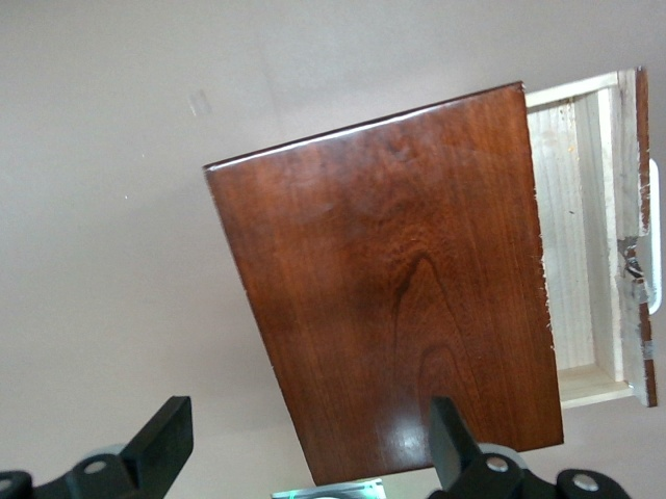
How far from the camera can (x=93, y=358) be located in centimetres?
63.1

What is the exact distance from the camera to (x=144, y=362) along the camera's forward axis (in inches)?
24.76

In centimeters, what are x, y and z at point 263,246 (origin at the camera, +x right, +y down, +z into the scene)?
(-6.1, -0.6, 34.2)

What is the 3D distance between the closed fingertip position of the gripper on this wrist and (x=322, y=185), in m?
0.198

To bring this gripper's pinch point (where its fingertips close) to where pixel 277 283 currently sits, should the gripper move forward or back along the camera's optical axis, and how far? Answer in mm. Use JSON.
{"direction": "forward", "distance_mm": 188}

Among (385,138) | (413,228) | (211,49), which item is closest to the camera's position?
(385,138)

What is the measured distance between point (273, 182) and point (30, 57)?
1.372ft

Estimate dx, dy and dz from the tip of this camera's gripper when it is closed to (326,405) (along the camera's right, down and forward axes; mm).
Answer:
(1, 85, 225)

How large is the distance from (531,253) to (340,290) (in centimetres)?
16.2

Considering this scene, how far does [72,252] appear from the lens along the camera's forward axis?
0.577m

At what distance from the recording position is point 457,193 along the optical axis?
1.054ft

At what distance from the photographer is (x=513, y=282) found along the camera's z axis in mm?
342

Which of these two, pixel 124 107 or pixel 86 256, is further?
pixel 86 256

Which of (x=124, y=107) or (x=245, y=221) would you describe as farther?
(x=124, y=107)

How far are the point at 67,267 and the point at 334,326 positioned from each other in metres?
0.454

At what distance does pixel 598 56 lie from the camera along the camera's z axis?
0.471 metres

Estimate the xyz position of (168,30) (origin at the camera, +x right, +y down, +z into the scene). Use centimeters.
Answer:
(-20.3, -27.0, 48.3)

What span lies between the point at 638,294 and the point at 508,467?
1.166 ft

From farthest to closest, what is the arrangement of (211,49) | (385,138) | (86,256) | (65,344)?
(65,344) > (86,256) > (211,49) > (385,138)

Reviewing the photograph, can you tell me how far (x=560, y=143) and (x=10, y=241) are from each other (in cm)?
71.7

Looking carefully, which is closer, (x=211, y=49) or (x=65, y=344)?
(x=211, y=49)

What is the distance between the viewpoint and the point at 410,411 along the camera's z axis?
38.7 centimetres

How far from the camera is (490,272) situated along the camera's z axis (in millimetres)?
340

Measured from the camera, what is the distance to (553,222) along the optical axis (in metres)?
0.410

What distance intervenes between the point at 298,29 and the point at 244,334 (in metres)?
0.419

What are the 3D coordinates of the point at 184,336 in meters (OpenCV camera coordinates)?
(-0.230, 0.125, 0.611)

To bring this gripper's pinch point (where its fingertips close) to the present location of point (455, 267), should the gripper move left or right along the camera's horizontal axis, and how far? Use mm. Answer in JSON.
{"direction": "right", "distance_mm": 111}
